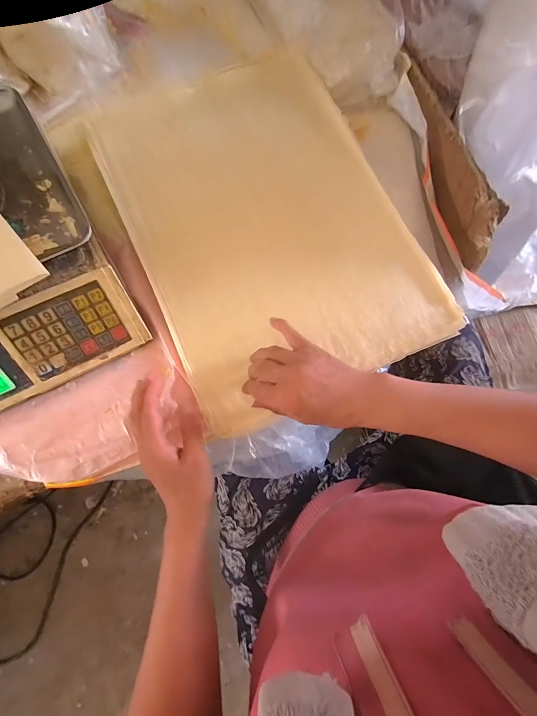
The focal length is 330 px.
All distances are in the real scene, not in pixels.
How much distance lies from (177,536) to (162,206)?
0.391 m

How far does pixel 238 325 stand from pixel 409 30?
543 millimetres

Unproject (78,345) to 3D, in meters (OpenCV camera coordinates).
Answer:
(-0.215, -0.015, 0.380)

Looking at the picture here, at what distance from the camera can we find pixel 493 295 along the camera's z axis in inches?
17.25

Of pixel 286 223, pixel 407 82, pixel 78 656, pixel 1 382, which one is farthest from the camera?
pixel 78 656

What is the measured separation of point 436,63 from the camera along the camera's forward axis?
19.95 inches

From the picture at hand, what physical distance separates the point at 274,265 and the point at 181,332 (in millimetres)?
143

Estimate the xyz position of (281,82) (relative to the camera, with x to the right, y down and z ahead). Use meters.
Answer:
(0.019, -0.400, 0.486)

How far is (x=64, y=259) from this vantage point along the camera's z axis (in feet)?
1.184

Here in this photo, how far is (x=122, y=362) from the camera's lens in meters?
0.409

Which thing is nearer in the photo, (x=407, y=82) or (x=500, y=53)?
(x=500, y=53)

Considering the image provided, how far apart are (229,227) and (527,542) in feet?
1.358

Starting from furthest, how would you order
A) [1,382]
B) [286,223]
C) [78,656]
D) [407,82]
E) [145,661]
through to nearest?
[78,656], [407,82], [286,223], [1,382], [145,661]

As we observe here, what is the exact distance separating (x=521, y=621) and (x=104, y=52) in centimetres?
76.8

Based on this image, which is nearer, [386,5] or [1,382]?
[1,382]

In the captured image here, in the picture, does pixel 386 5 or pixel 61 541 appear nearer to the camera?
pixel 386 5

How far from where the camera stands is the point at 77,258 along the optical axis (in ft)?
1.194

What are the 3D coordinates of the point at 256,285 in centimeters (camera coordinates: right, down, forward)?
(-1.5, -9.1, 41.7)

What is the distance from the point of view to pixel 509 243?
0.491 m

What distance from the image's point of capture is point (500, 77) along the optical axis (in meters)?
0.378

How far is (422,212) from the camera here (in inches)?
19.35

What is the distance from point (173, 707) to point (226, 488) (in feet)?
0.749

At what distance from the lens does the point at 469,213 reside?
1.482ft
